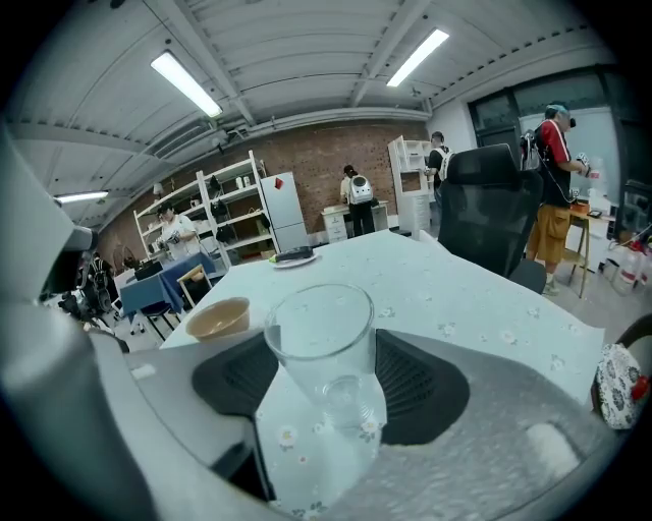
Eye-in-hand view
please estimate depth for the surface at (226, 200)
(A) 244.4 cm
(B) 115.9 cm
A
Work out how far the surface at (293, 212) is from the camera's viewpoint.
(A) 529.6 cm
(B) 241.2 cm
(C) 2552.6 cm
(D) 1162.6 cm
B
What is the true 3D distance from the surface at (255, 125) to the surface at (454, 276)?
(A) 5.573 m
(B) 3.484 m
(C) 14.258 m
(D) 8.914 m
B
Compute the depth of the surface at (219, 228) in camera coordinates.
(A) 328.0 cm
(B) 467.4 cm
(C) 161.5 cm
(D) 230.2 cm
D
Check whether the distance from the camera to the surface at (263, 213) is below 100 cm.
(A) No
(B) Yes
A
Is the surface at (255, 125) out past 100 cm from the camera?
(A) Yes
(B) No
A
